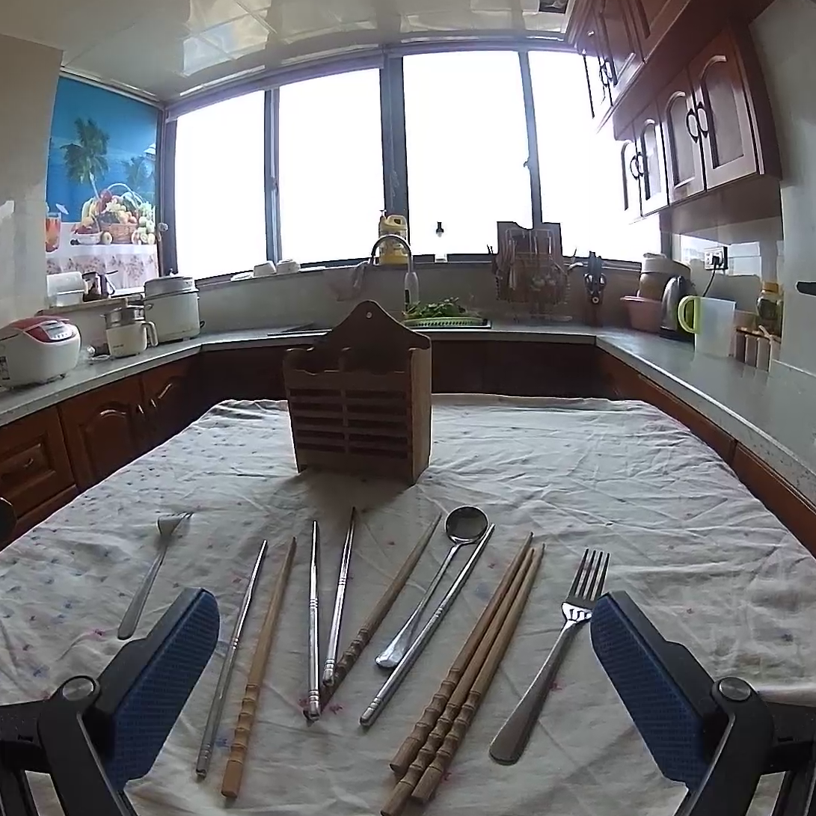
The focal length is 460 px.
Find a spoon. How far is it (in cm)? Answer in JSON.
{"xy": [464, 522], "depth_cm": 37.5}
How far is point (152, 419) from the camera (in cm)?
139.1
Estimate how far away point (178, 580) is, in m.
0.321
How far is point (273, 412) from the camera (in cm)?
76.1
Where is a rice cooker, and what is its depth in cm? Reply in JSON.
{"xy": [37, 350], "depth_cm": 104.0}
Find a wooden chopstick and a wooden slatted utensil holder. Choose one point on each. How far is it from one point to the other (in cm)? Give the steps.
Wooden chopstick: at (232, 778), depth ~ 16.5 cm
Wooden slatted utensil holder: at (356, 390), depth ~ 46.4 cm
Offset in the image plane ~ 22.0 cm
Depth offset = 46.4 - 16.5 = 29.9 cm
Distance = sqrt(offset in the image plane**2 + depth offset**2) = sqrt(22.0**2 + 29.9**2) = 37.1 cm
